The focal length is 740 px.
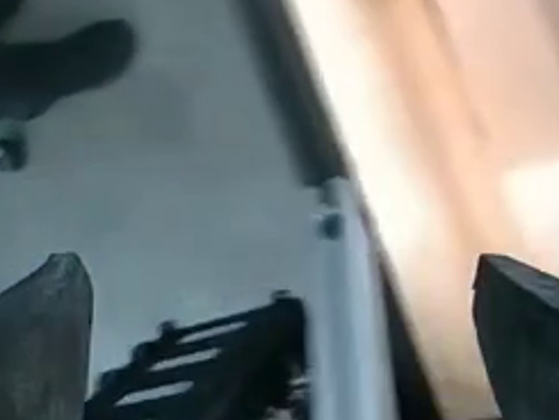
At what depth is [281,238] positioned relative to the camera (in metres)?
1.222

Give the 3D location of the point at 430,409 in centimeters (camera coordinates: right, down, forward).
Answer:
(5.8, 7.8, 30.1)

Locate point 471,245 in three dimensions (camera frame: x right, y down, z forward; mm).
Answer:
(72, 13, 287)

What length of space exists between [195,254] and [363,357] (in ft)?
3.378

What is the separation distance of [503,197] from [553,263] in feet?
0.098

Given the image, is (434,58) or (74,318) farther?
(434,58)

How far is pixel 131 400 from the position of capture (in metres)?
0.433

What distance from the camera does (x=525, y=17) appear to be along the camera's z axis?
25.9cm

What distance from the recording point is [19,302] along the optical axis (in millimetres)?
86

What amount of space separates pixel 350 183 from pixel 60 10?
106.4 cm

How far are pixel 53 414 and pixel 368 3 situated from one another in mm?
224

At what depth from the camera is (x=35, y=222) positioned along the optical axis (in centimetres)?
135.8

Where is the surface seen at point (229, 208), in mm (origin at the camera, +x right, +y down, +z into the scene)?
(-86, -4, 1234)

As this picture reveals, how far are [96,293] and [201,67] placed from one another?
472mm

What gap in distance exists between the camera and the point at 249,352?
0.451 m

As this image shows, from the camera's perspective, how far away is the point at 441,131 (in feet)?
0.919

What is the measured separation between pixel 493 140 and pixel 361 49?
0.059 meters

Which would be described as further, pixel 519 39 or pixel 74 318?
pixel 519 39

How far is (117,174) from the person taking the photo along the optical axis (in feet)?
4.198

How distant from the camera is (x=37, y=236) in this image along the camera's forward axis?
136.5 cm
